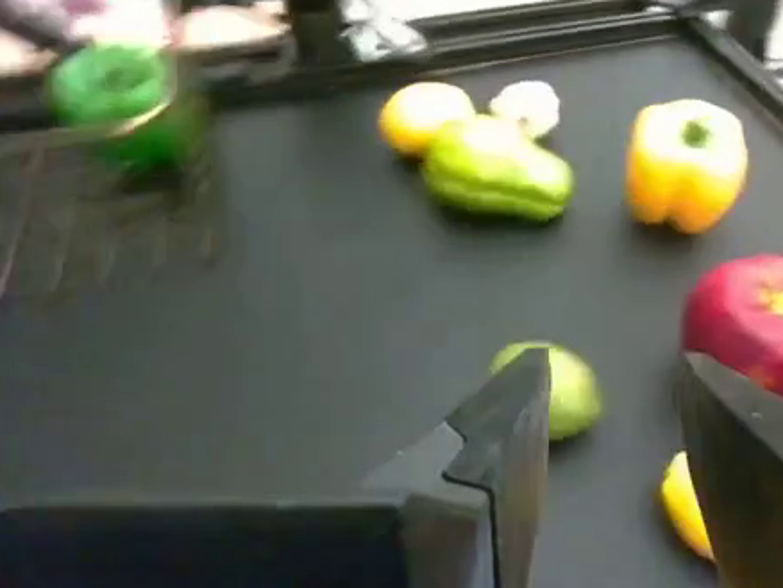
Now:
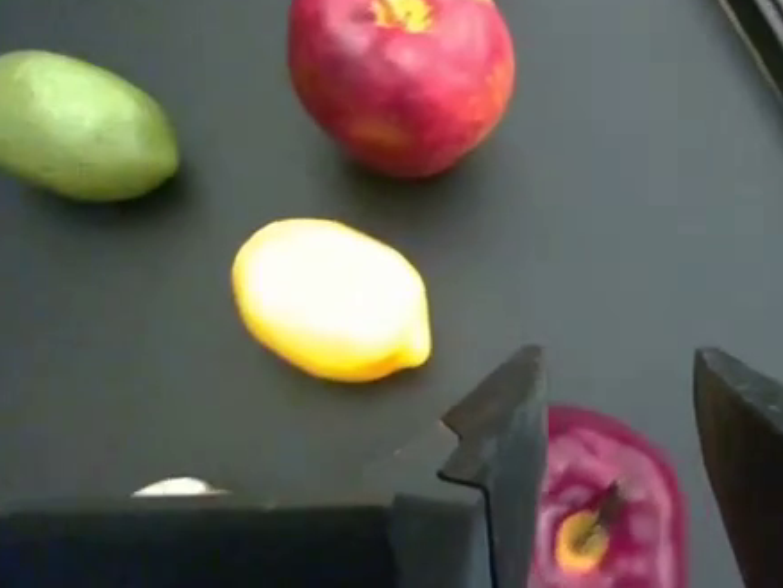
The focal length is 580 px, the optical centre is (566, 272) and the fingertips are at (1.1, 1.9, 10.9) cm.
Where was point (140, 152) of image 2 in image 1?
[583, 408]
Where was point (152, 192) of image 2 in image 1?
[579, 431]
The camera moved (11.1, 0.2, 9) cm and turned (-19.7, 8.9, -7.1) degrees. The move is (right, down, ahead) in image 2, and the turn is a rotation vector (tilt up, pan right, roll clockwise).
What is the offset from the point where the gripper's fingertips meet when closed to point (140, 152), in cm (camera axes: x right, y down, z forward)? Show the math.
Same point in image 1: (583, 408)
Lens distortion: small
With the camera's turn undone = (583, 408) rotated by (19.7, -8.9, 7.1) degrees = (488, 202)
Disparity in x = 488 - 140 = 348 px
Pixels from centre = 488 - 566 = -78 px
Depth = (focal length * move right - pixels from centre * move ahead) / disparity = (580 * 11.1 - (-78) * 9) / 348 = (6438 - (-702)) / 348 = 7140 / 348 = 20.5 cm
Right of the camera: about -15.3 cm
Down from the camera: about -4.3 cm
From the fingertips = (right, down, depth) - fingertips = (-15.3, -4.3, 20.5) - (1.1, 1.9, 10.9) = (-16.4, -6.2, 9.6) cm
Between the fingers? no
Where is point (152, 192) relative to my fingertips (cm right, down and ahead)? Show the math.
Same point in image 1: (579, 431)
Lens distortion: small
With the camera's turn undone = (579, 431) rotated by (19.7, -8.9, 7.1) degrees = (482, 223)
Disparity in x = 482 - 152 = 330 px
Pixels from centre = 482 - 566 = -84 px
Depth = (focal length * move right - pixels from centre * move ahead) / disparity = (580 * 11.1 - (-84) * 9) / 330 = (6438 - (-756)) / 330 = 7194 / 330 = 21.8 cm
Right of the camera: about -15.8 cm
Down from the camera: about -3.1 cm
From the fingertips = (right, down, depth) - fingertips = (-15.8, -3.1, 21.8) - (1.1, 1.9, 10.9) = (-16.9, -5.0, 10.9) cm
Between the fingers? no
